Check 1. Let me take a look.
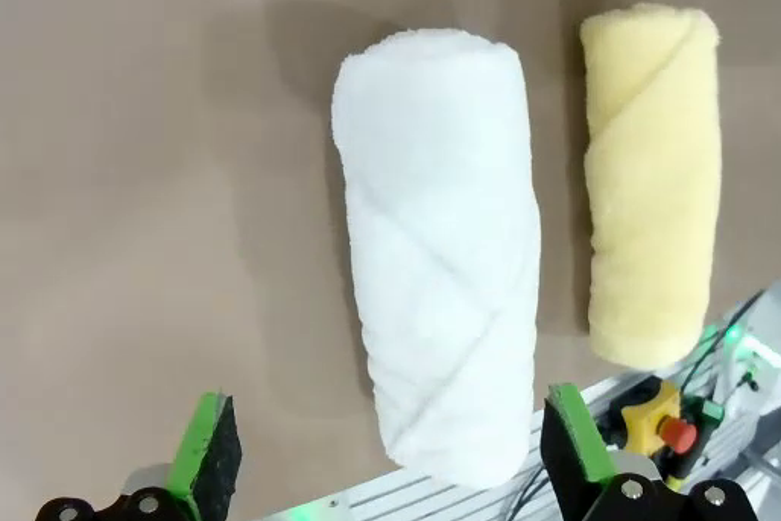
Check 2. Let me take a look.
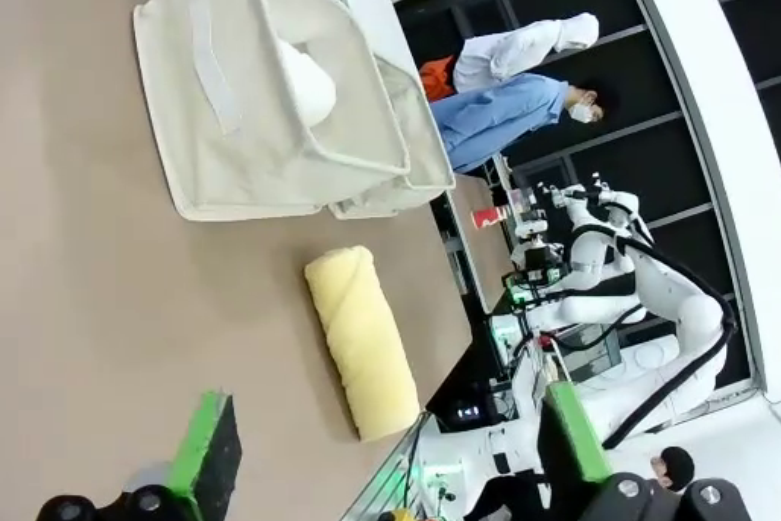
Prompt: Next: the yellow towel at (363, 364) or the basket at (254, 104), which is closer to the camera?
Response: basket

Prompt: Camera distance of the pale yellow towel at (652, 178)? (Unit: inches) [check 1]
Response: 10.7

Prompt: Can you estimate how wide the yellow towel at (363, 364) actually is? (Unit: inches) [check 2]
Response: 3.1

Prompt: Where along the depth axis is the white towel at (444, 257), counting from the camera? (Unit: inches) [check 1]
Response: 8.5

